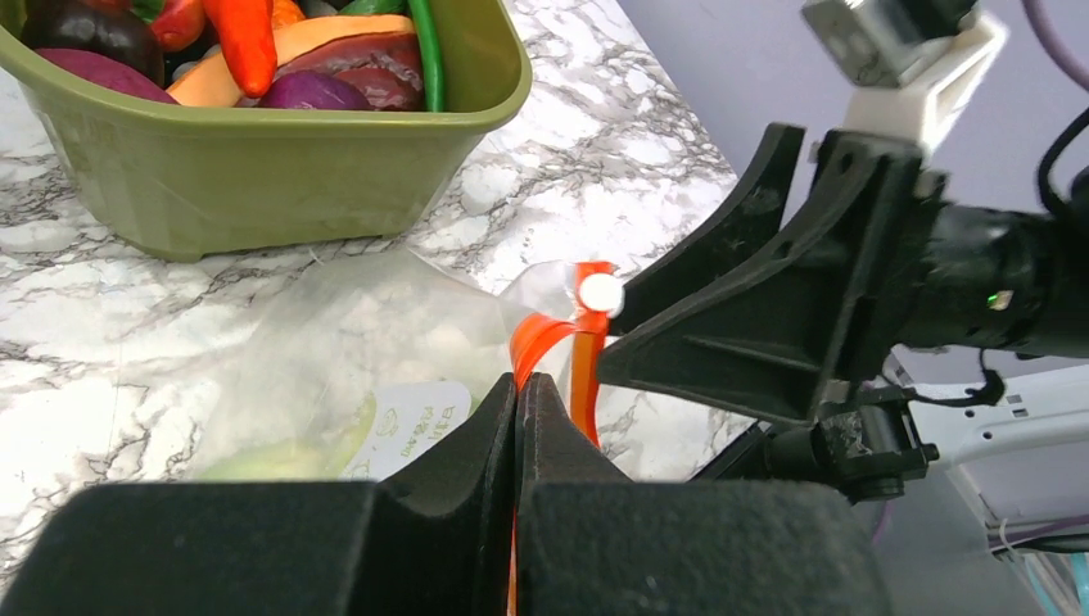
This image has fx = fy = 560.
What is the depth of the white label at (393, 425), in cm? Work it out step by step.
Actual span ≈ 9.1 cm
Opposite edges: (353, 456), (454, 381)
Span in the image = √((454 − 353)² + (456 − 381)²) = 126 px
Depth = focal length × actual span ÷ span in the image = 560 × 9.1 ÷ 126 = 40.4 cm
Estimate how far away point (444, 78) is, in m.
0.443
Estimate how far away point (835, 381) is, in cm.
20.7
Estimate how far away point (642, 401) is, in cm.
51.3
